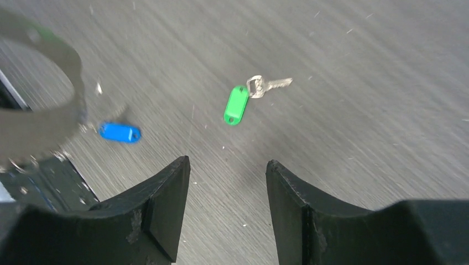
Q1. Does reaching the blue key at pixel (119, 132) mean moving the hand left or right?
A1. left

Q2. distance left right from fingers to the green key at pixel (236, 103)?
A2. 0.4 inches right

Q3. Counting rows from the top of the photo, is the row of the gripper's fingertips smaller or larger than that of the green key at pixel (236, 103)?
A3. larger

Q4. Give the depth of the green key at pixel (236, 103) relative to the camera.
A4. 11.4 inches

